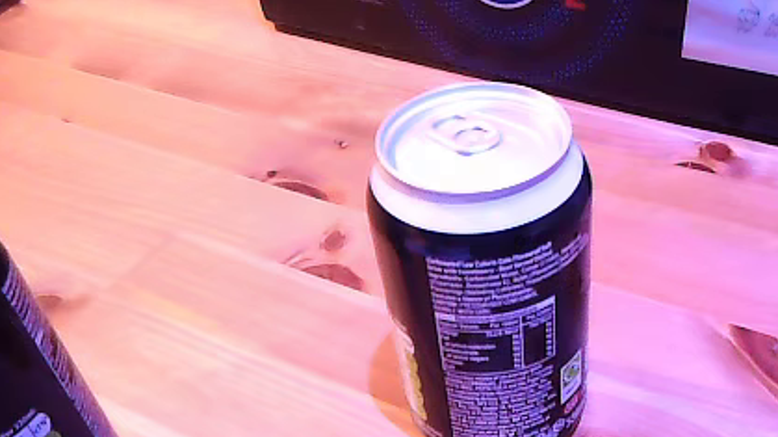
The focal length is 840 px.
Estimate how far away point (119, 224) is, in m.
0.409
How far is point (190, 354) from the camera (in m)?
0.341
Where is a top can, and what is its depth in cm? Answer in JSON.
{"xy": [465, 142], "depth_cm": 22.7}
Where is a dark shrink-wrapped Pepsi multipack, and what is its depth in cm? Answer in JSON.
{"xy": [771, 8], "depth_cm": 36.7}
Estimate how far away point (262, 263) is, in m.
0.379
